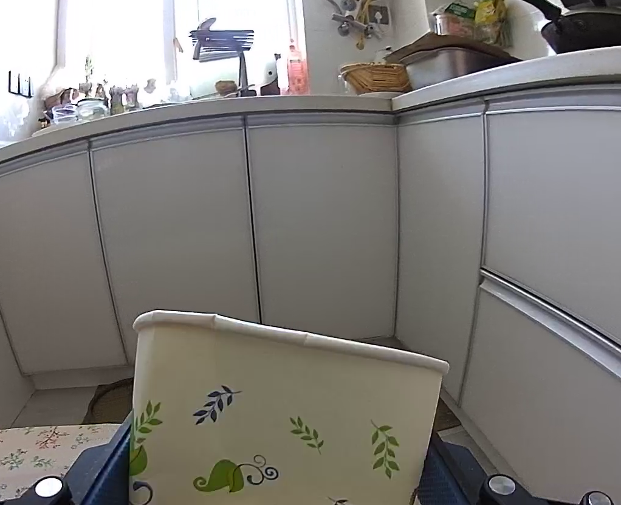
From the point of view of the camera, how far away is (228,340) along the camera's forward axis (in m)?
0.08

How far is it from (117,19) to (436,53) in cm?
139.0

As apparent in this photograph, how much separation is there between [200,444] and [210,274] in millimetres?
902

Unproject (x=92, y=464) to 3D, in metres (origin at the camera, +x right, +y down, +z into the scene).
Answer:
(-0.049, 0.046, 0.064)

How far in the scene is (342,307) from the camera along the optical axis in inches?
41.31

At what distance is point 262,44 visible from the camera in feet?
4.04

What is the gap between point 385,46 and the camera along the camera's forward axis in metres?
1.42

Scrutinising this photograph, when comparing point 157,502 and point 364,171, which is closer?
point 157,502

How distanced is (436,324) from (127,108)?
137.8 centimetres

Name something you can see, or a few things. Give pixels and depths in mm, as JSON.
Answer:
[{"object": "dented cream paper cup", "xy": [284, 448], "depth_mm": 78}]

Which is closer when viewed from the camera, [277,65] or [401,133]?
[401,133]

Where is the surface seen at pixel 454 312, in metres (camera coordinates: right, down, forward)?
(0.316, 0.120, 0.769)

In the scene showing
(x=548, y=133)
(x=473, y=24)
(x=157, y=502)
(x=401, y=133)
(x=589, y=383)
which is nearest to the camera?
(x=157, y=502)

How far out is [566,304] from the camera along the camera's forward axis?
0.45 metres

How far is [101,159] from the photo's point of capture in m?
0.82

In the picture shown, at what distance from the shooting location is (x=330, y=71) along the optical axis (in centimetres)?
141.5

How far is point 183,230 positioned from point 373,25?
1206 millimetres

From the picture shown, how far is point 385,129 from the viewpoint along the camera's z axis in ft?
3.15
